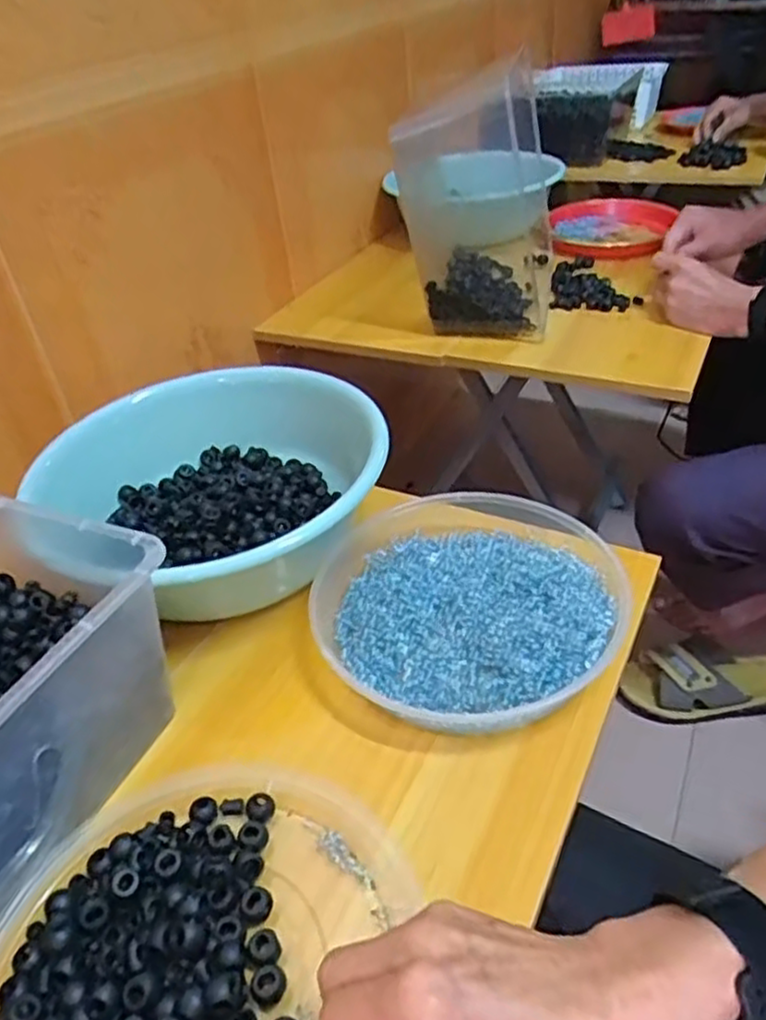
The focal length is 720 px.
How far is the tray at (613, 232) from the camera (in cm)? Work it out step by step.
Endpoints: (549, 223), (673, 223)
Physical size ≈ 20.0 cm
Size in the image = 673 − 549 = 124 px
Depth = focal length × physical size ÷ size in the image = 720 × 20.0 ÷ 124 = 116.1 cm
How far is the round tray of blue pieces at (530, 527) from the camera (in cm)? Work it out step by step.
Endpoints: (307, 613), (631, 613)
Physical size ≈ 25.1 cm
Size in the image = 631 − 307 = 324 px
Depth = focal length × physical size ÷ size in the image = 720 × 25.1 ÷ 324 = 55.8 cm
